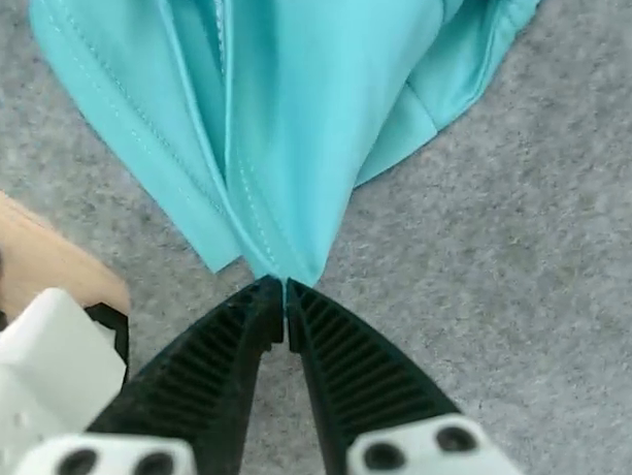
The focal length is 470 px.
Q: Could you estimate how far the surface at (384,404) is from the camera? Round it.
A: 9 centimeters
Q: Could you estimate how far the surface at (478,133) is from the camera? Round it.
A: 19 centimeters
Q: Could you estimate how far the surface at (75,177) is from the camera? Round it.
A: 16 centimeters
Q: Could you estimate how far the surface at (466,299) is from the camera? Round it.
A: 22 centimeters
